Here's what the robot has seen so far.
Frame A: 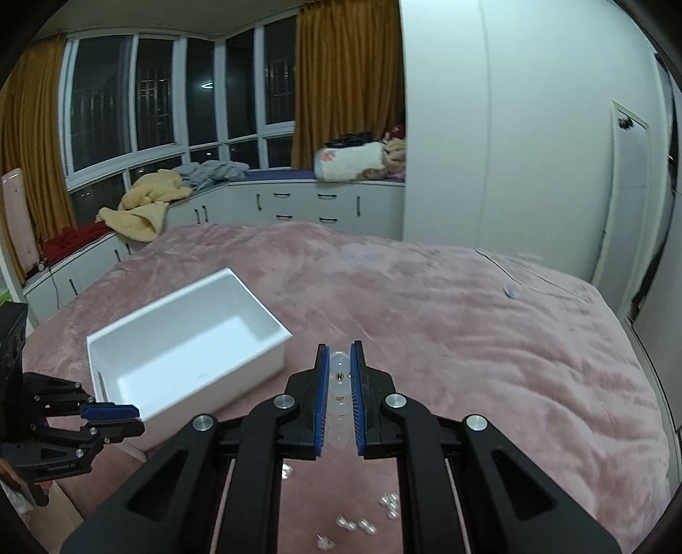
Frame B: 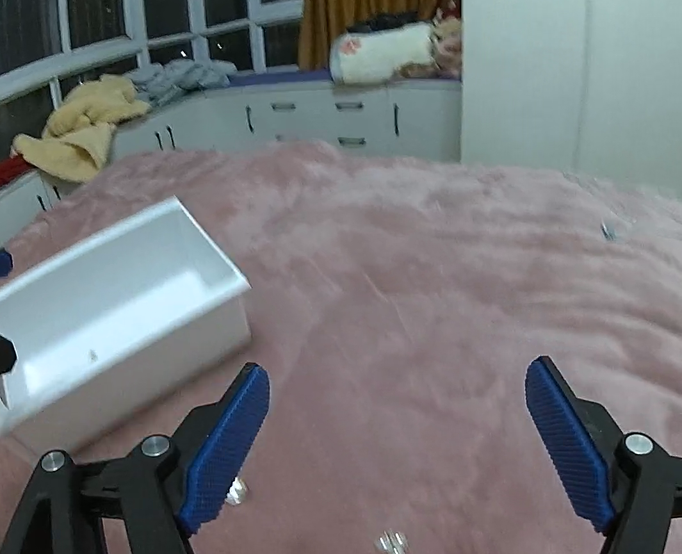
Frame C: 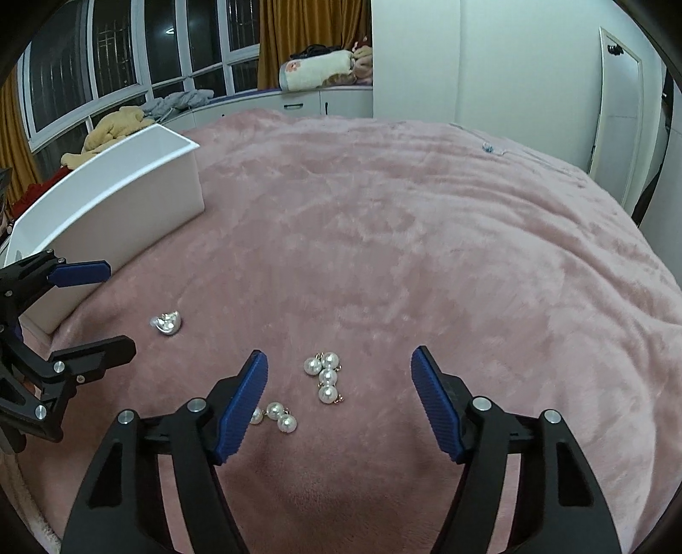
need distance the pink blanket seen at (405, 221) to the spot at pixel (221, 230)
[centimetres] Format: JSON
{"estimate_cm": 20}
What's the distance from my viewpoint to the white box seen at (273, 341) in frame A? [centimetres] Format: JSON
{"estimate_cm": 32}
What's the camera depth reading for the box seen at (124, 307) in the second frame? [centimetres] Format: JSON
{"estimate_cm": 45}
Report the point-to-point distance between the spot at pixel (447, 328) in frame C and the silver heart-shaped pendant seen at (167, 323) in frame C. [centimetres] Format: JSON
{"estimate_cm": 22}
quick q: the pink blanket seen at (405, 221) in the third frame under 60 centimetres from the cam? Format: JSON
{"estimate": true}
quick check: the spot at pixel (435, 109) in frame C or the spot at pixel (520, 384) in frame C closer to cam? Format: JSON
{"estimate": "spot at pixel (520, 384) in frame C"}
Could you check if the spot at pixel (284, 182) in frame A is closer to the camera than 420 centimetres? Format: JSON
{"estimate": true}
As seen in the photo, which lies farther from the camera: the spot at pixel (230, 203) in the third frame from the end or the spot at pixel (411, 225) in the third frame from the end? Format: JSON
{"estimate": "spot at pixel (230, 203) in the third frame from the end"}
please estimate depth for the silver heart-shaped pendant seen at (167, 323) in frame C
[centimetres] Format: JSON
{"estimate_cm": 18}
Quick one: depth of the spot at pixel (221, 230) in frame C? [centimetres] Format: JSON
{"estimate_cm": 27}
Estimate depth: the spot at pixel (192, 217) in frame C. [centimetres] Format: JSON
{"estimate_cm": 29}
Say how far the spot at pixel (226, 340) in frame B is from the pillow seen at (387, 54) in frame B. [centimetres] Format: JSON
{"estimate_cm": 142}
